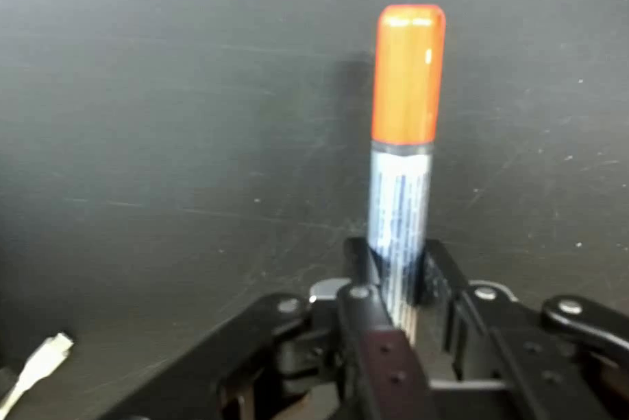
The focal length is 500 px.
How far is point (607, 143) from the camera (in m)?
0.196
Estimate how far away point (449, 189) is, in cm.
20.5
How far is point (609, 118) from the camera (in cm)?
19.2
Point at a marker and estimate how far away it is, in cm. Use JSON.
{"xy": [411, 25], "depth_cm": 13.4}
